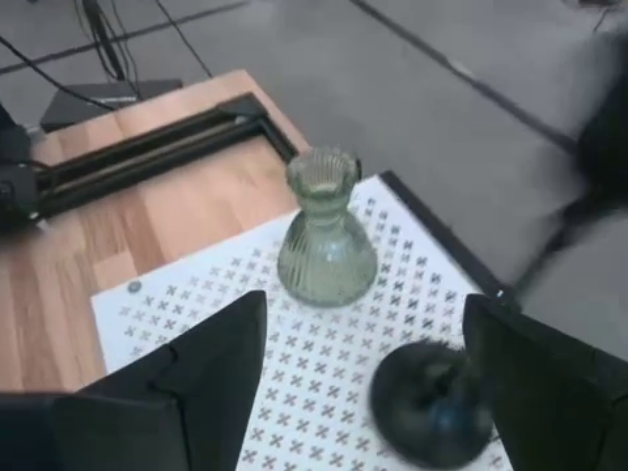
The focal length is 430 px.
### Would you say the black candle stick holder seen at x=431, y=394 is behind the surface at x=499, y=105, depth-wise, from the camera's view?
Nope

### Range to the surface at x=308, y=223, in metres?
Relative to the camera, the surface at x=308, y=223 sits at a depth of 0.253 m.

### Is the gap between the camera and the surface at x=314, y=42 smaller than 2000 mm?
Nope

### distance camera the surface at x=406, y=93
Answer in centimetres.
The surface at x=406, y=93 is at a depth of 207.8 cm.

